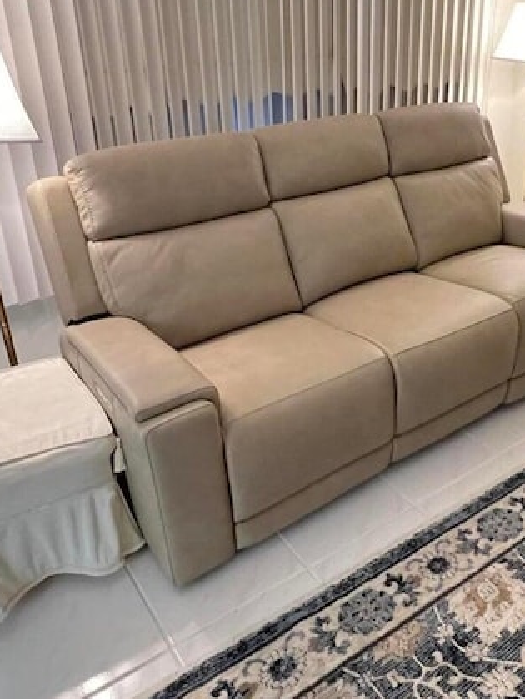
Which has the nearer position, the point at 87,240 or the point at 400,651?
the point at 400,651

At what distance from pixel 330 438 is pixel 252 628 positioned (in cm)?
51

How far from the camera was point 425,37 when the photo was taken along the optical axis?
3122mm

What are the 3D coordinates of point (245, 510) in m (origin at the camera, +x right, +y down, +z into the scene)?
(-0.03, 0.42, 1.83)

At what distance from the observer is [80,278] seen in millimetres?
2096

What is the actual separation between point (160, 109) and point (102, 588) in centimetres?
171

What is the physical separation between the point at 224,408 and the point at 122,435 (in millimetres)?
259

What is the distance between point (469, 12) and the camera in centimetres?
323

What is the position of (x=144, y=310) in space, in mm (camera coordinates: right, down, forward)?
(-347, -129, 2106)

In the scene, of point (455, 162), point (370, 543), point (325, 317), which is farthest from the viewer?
point (455, 162)

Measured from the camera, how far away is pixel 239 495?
1.80m

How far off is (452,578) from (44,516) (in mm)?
1059

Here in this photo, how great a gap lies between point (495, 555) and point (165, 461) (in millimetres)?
938

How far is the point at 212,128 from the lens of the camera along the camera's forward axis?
2726 millimetres

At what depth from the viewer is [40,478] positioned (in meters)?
1.74

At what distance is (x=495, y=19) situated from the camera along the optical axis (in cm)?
336

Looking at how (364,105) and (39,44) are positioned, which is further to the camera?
(364,105)

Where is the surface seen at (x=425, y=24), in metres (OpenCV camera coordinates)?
(0.81, -1.63, 3.09)

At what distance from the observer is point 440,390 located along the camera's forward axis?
2057 millimetres

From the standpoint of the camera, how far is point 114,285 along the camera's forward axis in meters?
2.10

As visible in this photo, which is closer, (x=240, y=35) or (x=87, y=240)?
(x=87, y=240)

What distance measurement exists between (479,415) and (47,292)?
5.58 ft

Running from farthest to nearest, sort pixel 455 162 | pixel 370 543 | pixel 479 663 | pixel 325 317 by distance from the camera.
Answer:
1. pixel 455 162
2. pixel 325 317
3. pixel 370 543
4. pixel 479 663
